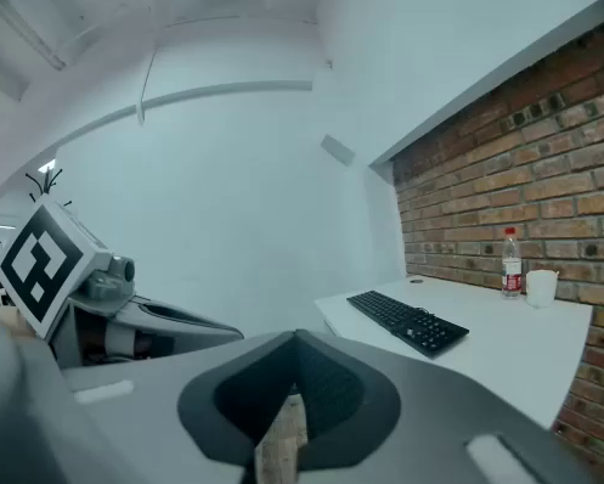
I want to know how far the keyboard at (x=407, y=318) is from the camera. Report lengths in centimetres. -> 44.6cm
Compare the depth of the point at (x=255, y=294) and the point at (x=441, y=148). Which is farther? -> the point at (x=255, y=294)
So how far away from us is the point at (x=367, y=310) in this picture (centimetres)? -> 56.4cm
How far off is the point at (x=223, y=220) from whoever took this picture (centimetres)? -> 99.9cm
